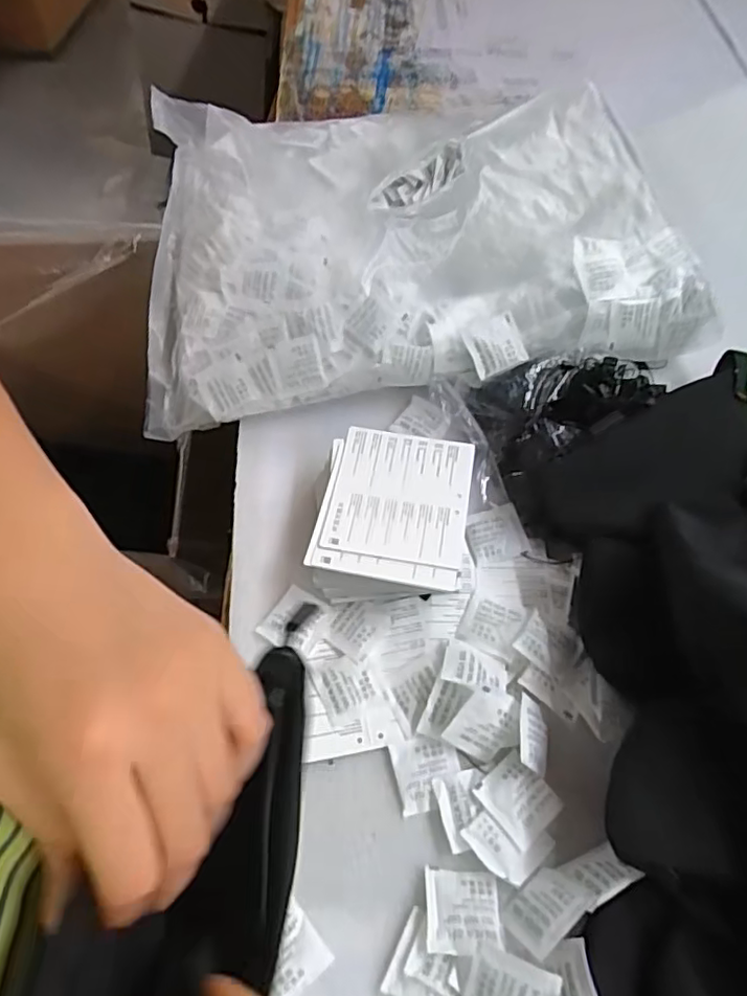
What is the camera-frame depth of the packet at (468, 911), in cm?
33.1
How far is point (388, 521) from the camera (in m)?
0.41
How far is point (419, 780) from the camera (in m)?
0.37
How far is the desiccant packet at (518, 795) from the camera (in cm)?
36.0
